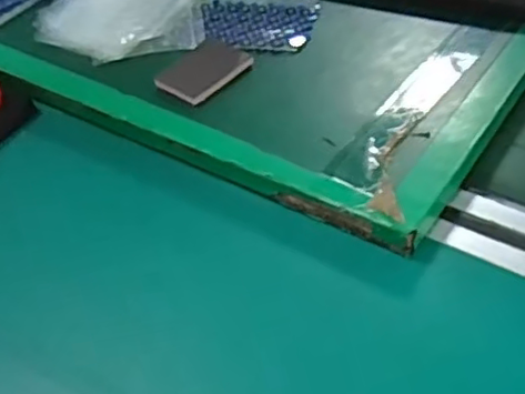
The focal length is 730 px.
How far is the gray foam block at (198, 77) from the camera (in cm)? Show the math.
Opposite edges: (154, 83), (253, 61)
Actual size ≈ 6.1 cm
Size in the image = √((253 - 154)² + (83 - 61)²) = 101 px
Distance from the camera = focal length × actual size / size in the image = 730 × 6.1 / 101 = 44.1 cm
